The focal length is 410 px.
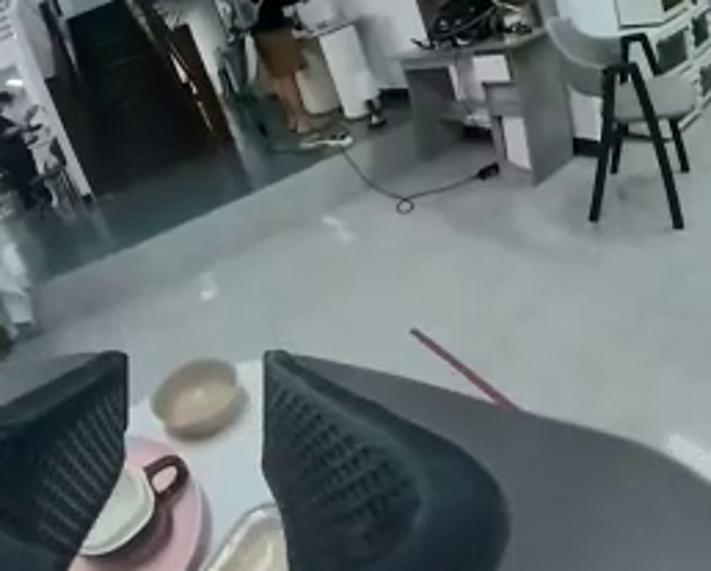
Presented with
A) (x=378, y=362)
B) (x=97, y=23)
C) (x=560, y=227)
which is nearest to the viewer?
(x=378, y=362)

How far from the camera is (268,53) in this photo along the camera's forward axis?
10.230 feet

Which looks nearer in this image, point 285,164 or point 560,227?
point 560,227

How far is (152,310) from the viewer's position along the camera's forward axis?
90.89 inches

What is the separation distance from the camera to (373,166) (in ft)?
9.563

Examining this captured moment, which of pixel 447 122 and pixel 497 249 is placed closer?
pixel 497 249

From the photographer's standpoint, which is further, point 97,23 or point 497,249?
point 97,23

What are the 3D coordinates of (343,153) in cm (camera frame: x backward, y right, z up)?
(-277.6, -5.4, 86.7)

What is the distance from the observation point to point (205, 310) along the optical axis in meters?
2.196

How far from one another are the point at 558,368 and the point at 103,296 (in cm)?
244.6

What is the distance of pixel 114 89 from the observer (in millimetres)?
4810

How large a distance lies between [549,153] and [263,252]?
1.733m

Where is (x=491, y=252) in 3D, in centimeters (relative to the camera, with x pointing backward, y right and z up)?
(-200.0, 61.2, 13.1)

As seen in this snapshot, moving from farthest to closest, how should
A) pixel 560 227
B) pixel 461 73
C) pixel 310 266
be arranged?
pixel 461 73 → pixel 310 266 → pixel 560 227

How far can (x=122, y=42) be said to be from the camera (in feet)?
16.858

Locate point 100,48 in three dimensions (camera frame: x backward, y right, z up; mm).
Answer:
(-4999, -3878, 3663)

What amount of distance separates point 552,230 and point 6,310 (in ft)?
9.636

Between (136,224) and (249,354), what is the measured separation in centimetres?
156.8

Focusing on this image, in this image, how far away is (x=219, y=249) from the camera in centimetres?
264.5

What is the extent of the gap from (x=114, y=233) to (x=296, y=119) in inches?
76.28

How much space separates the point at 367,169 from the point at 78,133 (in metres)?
3.278

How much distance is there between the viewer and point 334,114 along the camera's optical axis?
3798mm

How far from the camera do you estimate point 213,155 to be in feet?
12.779
